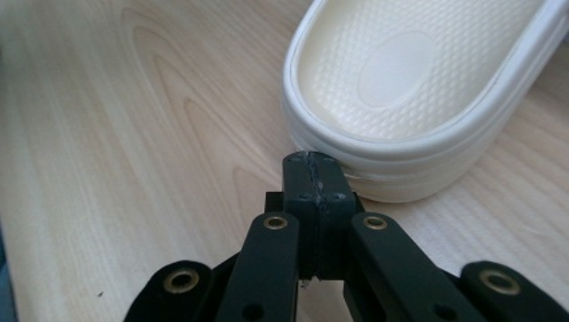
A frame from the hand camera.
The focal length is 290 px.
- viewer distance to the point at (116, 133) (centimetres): 17.6
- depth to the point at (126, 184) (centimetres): 16.0
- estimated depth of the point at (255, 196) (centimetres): 14.2
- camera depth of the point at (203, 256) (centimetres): 13.5
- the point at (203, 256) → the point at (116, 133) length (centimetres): 9.8
